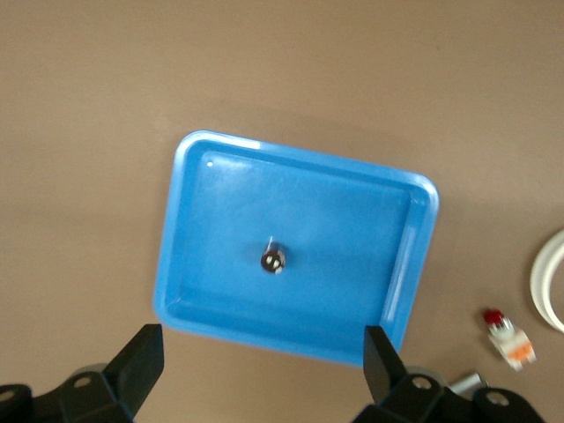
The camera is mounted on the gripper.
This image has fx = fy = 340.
Question: Where along the depth axis is the surface at (308, 368), counting from the camera?
Answer: 0.489 metres.

Question: Compare the surface at (111, 373) with the surface at (530, 281): which one is closer to the camera?
Answer: The surface at (111, 373).

Question: More than 1 metre between the camera and the surface at (542, 304)? Reply YES or NO.
Answer: NO.

Question: Find the distance between the surface at (40, 200) and the camera.
Answer: 0.457 metres.

Question: Would you say the surface at (59, 183) lies more than 1.1 metres from where the camera is? Reply YES or NO.
Answer: NO.

Question: Along the viewing direction, how far away is the surface at (152, 132)?
Answer: 0.443 metres.

Question: The surface at (152, 132) and the surface at (111, 373): distance?
Answer: 0.383 metres.

